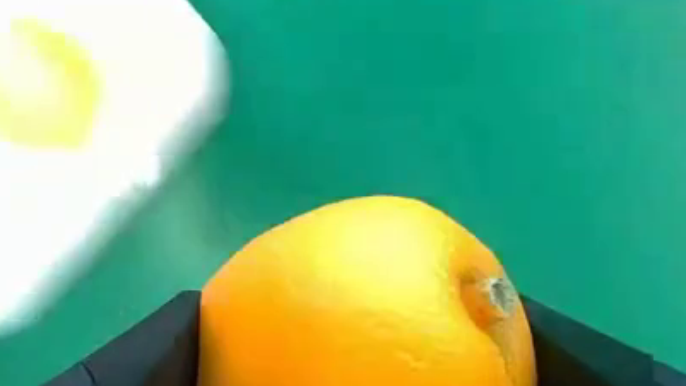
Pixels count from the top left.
Query: Which sits further from the lens, the spot at x=541, y=142 or the spot at x=194, y=340?
Result: That would be the spot at x=541, y=142.
Query: Out of the orange at x=360, y=371 and the spot at x=597, y=233, which is closer in?
Result: The orange at x=360, y=371 is closest.
Query: Checking: how far is the spot at x=219, y=337 from my camera right now in centimetres?
Result: Maybe 8.6cm.
Query: How far does the camera sit from the spot at x=390, y=101 in centimetres?
Result: The camera is 27.6cm from the spot at x=390, y=101.
